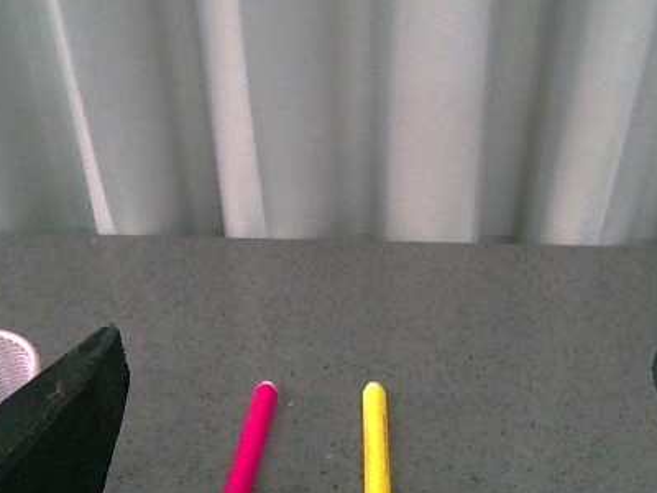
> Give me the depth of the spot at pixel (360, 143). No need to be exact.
approx. 63 centimetres
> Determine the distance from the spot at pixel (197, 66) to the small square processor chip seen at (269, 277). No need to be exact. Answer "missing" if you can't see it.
missing
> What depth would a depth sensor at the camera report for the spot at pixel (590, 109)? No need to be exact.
approx. 57 centimetres
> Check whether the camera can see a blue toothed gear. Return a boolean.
false
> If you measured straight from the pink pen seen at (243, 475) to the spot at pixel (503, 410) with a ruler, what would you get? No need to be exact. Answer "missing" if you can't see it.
approx. 18 centimetres
